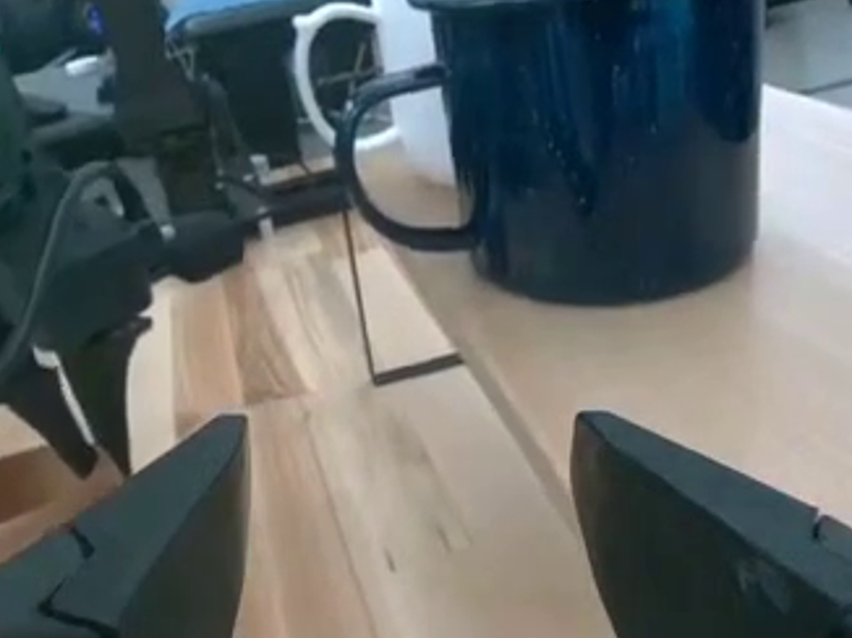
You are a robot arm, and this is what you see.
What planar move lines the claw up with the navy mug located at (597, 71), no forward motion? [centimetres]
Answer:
5.5 cm to the right and 3.4 cm up
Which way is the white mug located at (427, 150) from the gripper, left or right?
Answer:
right
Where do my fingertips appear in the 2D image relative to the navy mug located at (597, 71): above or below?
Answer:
below
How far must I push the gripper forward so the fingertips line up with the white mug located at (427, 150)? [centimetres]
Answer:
24.5 cm
